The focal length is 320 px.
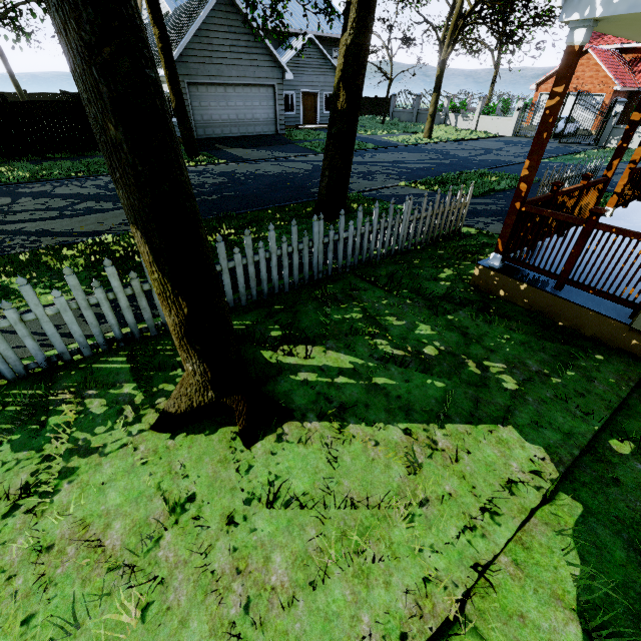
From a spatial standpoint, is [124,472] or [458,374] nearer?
[124,472]

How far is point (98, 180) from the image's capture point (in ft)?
37.6

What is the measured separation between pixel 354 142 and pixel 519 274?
5002 mm

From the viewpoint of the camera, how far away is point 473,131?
87.2 ft

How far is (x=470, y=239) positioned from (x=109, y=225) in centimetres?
848

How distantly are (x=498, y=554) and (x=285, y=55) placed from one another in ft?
95.5

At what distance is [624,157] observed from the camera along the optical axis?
1692cm

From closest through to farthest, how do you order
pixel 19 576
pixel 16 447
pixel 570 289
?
1. pixel 19 576
2. pixel 16 447
3. pixel 570 289

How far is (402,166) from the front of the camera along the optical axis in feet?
47.5

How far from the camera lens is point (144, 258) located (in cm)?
217

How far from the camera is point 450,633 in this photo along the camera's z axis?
187 centimetres

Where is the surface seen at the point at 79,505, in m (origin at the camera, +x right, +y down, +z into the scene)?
(-1.80, 1.38, 2.40)

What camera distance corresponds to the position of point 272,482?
2549 millimetres

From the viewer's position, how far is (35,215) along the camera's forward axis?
8.30m

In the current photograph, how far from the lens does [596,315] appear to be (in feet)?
13.0

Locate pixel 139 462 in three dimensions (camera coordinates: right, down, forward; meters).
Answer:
(-1.50, 1.18, 2.66)

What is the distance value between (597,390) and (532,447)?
125 centimetres

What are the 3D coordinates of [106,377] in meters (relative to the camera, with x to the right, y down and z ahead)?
(-2.36, 0.62, 3.53)

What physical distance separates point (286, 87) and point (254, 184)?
674 inches

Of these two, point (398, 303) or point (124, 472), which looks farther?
point (398, 303)

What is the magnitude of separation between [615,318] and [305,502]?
13.6 ft

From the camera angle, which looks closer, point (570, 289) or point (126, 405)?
point (126, 405)

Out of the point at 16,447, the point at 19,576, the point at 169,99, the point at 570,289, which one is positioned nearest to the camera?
the point at 19,576
